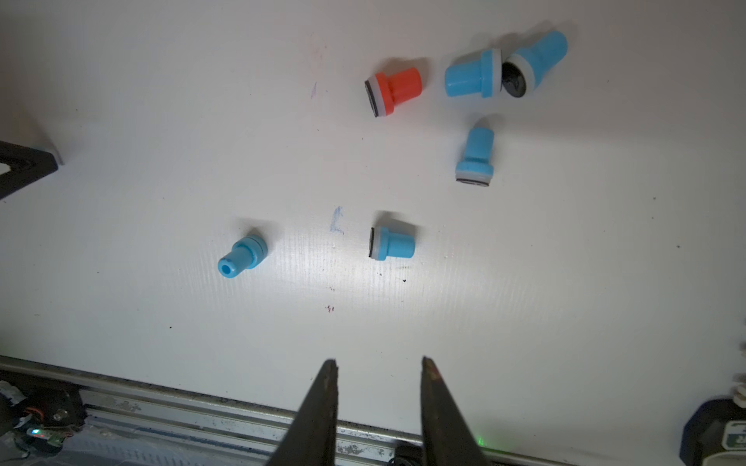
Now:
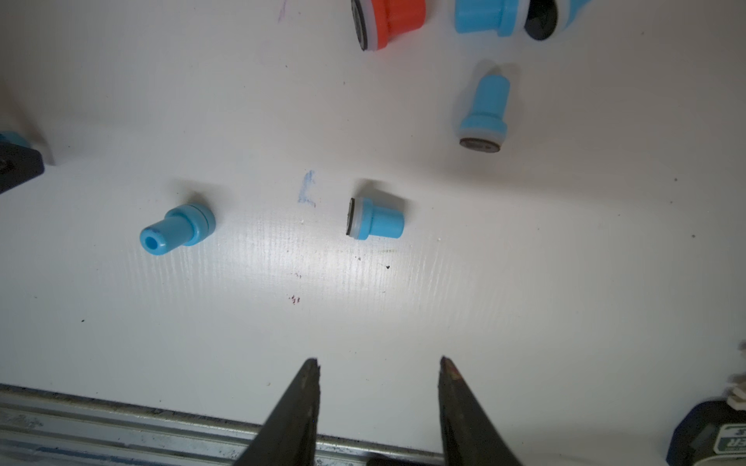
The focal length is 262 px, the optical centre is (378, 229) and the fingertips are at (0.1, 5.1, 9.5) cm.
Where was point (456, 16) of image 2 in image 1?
[446, 85]
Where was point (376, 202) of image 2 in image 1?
[392, 230]
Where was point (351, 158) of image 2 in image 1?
[370, 196]
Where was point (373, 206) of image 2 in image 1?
[389, 233]
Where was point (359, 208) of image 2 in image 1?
[377, 236]
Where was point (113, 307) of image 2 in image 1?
[192, 316]
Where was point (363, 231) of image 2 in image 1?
[382, 253]
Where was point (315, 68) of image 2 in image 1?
[339, 130]
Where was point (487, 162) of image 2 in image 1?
[480, 194]
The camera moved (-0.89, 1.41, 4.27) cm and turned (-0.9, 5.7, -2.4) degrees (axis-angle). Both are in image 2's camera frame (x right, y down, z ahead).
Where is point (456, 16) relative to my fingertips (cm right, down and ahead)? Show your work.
Same point in image 1: (446, 85)
Lens distortion: small
Without the rotation = (446, 85) rotated by (0.9, -5.7, 2.4) degrees = (425, 85)
Parallax in y = 85 - 16 = 69 px
Pixels from centre = 85 - 229 = -144 px
Depth = (focal length · move down - pixels from centre · move ahead) / parallax = (262 · 1.41 - (-144) · 4.27) / 69 = (369.42 - (-614.88)) / 69 = 984.3 / 69 = 14.3 cm
Right of the camera ≈ 4.3 cm
Down from the camera ≈ -10.9 cm
From the fingertips = (right, down, depth) - fingertips = (4.3, -10.9, 14.3) - (0.1, 5.1, 9.5) = (4.2, -16.0, 4.8) cm
Between the fingers? no
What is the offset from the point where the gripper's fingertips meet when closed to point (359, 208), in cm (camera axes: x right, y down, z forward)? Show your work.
Same point in image 1: (377, 236)
Lens distortion: small
Without the rotation = (377, 236) rotated by (0.9, -5.7, 2.4) degrees = (351, 231)
Parallax in y = 231 - 208 = 23 px
Pixels from centre = 231 - 229 = 2 px
Depth = (focal length · move down - pixels from centre · move ahead) / parallax = (262 · 1.41 - 2 · 4.27) / 23 = (369.42 - 8.54) / 23 = 360.88 / 23 = 15.7 cm
Right of the camera ≈ -1.1 cm
Down from the camera ≈ -1.1 cm
From the fingertips = (right, down, depth) - fingertips = (-1.1, -1.1, 15.7) - (0.1, 5.1, 9.5) = (-1.2, -6.2, 6.2) cm
Between the fingers? no
